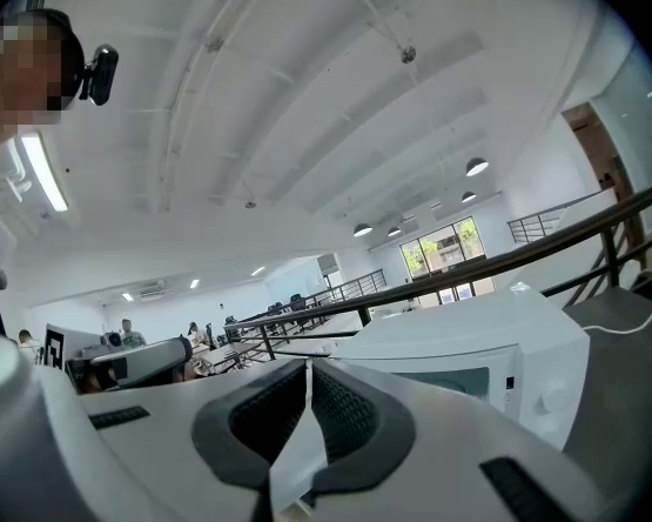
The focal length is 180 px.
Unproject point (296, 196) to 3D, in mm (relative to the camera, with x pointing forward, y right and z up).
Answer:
(4841, -807, 1820)

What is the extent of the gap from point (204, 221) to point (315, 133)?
289.5 cm

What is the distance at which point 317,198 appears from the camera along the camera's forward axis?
5.293 m

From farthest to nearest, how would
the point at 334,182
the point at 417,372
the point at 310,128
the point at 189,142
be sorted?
the point at 334,182 → the point at 310,128 → the point at 189,142 → the point at 417,372

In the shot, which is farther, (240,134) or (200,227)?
(200,227)

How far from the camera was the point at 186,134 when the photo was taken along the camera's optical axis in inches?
64.49

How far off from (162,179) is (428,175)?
708.1 centimetres

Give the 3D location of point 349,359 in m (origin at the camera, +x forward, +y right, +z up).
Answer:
(0.343, 0.053, -0.206)

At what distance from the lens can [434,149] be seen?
4151mm

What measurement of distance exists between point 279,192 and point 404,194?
14.942 feet

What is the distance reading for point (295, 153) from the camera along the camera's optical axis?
3395 mm

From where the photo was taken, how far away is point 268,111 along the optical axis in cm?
217.4

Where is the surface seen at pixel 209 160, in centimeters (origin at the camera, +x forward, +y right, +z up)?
(250.8, -197.4, 179.7)

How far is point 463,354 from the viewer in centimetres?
21.6

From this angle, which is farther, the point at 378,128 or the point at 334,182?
the point at 334,182

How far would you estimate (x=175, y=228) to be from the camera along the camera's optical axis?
9.267 ft

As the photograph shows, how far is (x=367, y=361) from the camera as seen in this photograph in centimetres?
31.9

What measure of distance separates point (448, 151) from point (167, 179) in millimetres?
6632

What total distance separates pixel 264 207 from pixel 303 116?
244.4 cm

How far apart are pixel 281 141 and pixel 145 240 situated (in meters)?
3.209

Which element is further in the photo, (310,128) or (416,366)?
(310,128)

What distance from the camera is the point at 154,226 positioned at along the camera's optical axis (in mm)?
2538

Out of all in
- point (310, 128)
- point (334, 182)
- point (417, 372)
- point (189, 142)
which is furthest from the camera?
point (334, 182)
